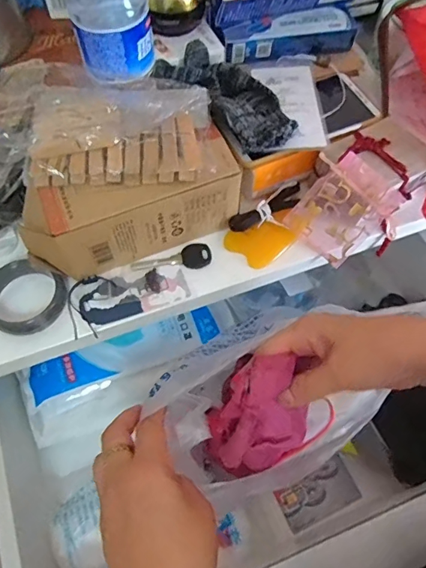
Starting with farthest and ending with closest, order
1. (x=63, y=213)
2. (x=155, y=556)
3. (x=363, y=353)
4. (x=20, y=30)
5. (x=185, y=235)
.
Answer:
(x=20, y=30) > (x=185, y=235) > (x=63, y=213) > (x=363, y=353) > (x=155, y=556)

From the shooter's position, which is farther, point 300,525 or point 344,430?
point 300,525

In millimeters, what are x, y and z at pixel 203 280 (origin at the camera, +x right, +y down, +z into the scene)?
(-9, -3, 425)

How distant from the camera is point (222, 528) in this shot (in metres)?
0.455

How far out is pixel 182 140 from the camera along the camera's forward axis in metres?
0.378

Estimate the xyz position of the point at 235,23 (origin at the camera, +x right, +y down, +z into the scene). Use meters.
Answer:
(0.023, -0.262, 0.457)

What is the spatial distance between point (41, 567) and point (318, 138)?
0.489 metres

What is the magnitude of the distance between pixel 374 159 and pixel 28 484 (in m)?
0.476

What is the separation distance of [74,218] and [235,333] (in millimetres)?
194

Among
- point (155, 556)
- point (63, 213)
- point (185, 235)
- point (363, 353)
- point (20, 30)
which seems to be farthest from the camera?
point (20, 30)

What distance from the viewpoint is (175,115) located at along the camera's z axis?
1.257 feet

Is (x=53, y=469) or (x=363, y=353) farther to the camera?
(x=53, y=469)

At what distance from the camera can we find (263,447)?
1.154 ft

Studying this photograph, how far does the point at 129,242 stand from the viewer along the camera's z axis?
402 millimetres

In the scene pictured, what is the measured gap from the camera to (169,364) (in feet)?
1.617

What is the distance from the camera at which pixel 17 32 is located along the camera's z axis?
46.9cm

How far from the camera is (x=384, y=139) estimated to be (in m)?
0.428

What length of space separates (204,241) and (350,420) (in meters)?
0.210

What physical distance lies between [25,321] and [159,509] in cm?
20.5

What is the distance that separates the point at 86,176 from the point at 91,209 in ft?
0.097

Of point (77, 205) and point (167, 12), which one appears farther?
point (167, 12)

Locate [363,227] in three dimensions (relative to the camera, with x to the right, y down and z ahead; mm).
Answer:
(138, -52, 417)

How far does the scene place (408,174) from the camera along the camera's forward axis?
0.415 metres
